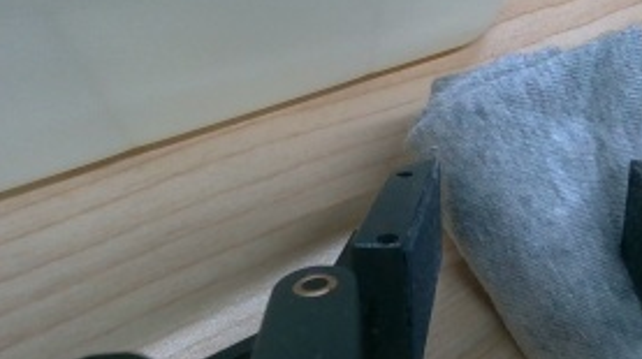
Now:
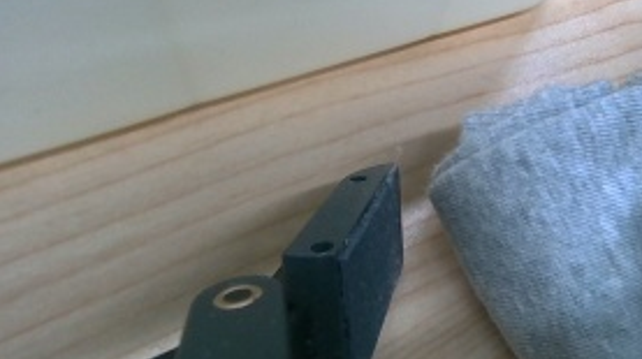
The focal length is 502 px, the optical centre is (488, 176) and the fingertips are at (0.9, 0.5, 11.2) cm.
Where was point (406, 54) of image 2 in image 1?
[345, 93]
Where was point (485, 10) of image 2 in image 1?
[419, 47]
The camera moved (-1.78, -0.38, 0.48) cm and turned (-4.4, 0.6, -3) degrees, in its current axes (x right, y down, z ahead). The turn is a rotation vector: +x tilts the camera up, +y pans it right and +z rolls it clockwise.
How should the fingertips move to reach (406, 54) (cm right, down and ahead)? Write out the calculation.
In image 1: (345, 93)
Lens distortion: small
Without the rotation = (345, 93) rotated by (4.4, -0.6, 3) degrees = (343, 45)
Disparity in x = 343 − 406 = -63 px
Pixels from centre = 343 − 488 = -145 px
Depth = (focal length × move right − pixels from centre × move ahead) ÷ disparity = (502 × (-1.78) − (-145) × 0.48) ÷ (-63) = (-893.56 − (-69.6)) ÷ (-63) = -823.96 ÷ (-63) = 13.1 cm
Right of the camera = (x − centre x) × depth ÷ focal length = (406 − 488) × 13.1 ÷ 502 = -2.1 cm
Down from the camera = (y − centre y) × depth ÷ focal length = (54 − 176) × 13.1 ÷ 502 = -3.2 cm
Offset = (right, down, depth) − fingertips = (-2.1, -3.2, 13.1) − (0.9, 0.5, 11.2) = (-3.0, -3.7, 1.9) cm
Between the fingers? no
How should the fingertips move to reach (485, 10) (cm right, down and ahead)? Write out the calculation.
In image 1: (419, 47)
Lens distortion: small
Without the rotation = (419, 47) rotated by (4.4, -0.6, 3) degrees = (420, 1)
Disparity in x = 420 − 485 = -65 px
Pixels from centre = 420 − 488 = -68 px
Depth = (focal length × move right − pixels from centre × move ahead) ÷ disparity = (502 × (-1.78) − (-68) × 0.48) ÷ (-65) = (-893.56 − (-32.64)) ÷ (-65) = -860.92 ÷ (-65) = 13.2 cm
Right of the camera = (x − centre x) × depth ÷ focal length = (485 − 488) × 13.2 ÷ 502 = -0.1 cm
Down from the camera = (y − centre y) × depth ÷ focal length = (10 − 176) × 13.2 ÷ 502 = -4.4 cm
Offset = (right, down, depth) − fingertips = (-0.1, -4.4, 13.2) − (0.9, 0.5, 11.2) = (-1.0, -4.9, 2.0) cm
Between the fingers? no
